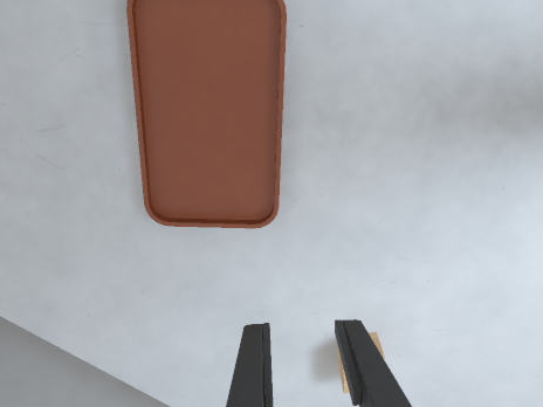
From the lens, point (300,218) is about 41 centimeters away.
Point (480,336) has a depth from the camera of 46 centimeters.
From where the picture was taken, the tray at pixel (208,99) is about 37 centimeters away.
